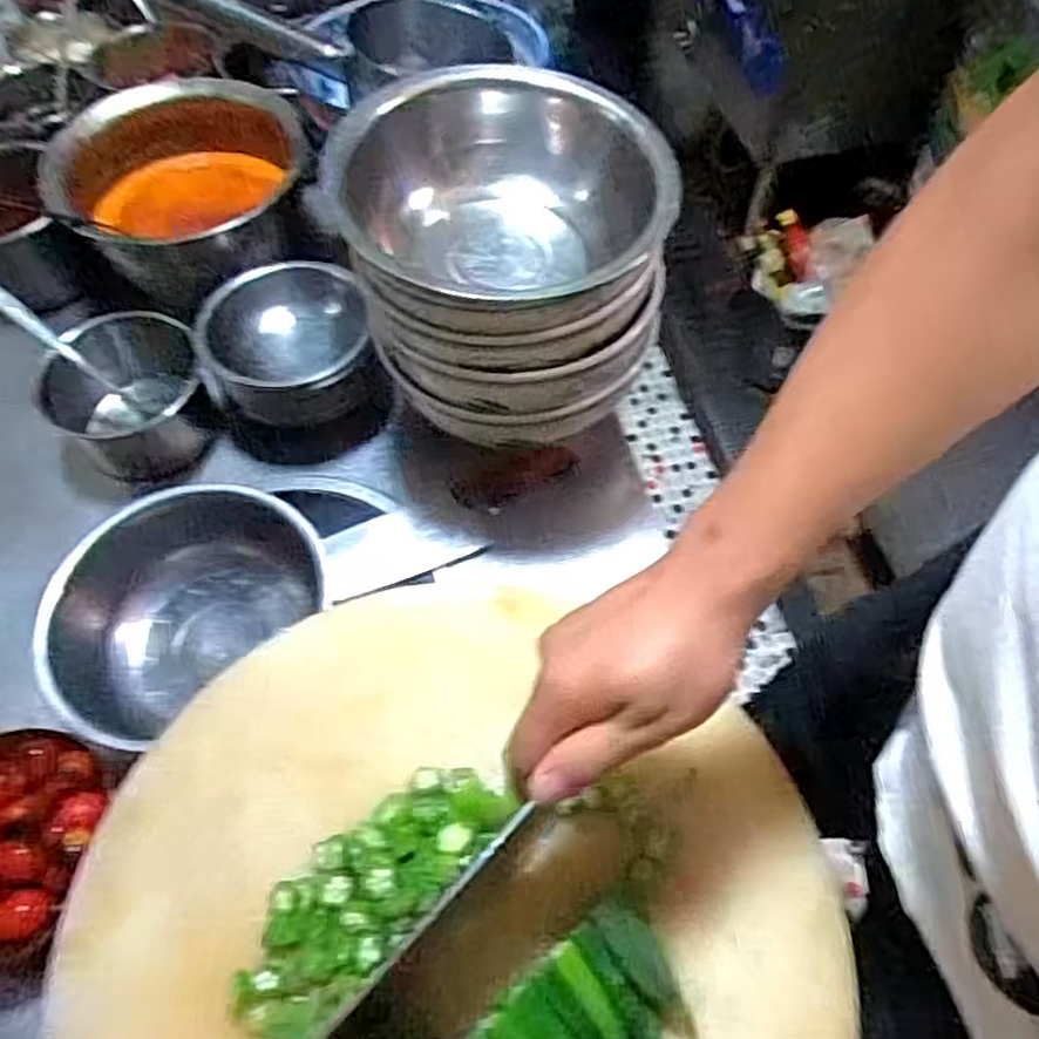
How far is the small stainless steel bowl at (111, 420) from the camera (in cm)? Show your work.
Edges: (34, 391), (199, 391)
Actual size ≈ 16.3 cm
Size in the image = 199 - 34 = 165 px
Focal length ≈ 800 px
Distance = focal length × actual size / size in the image = 800 × 16.3 / 165 = 79.0 cm
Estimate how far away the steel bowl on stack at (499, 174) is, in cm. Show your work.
Edges: (321, 185), (682, 187)
Actual size ≈ 29.3 cm
Size in the image = √((682 - 321)² + (187 - 185)²) = 361 px
Distance = focal length × actual size / size in the image = 800 × 29.3 / 361 = 64.9 cm
